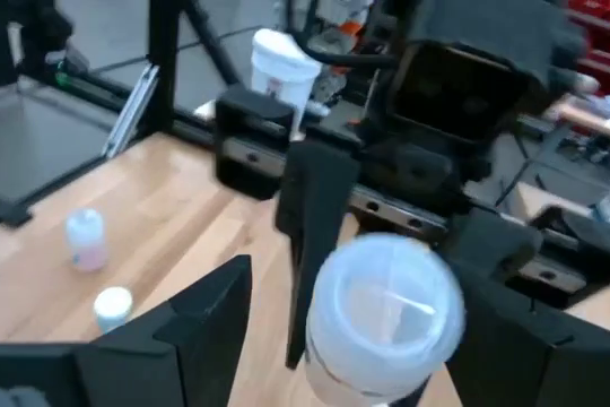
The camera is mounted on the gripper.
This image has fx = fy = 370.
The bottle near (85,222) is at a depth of 0.341 metres.
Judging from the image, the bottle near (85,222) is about 0.062 metres long.
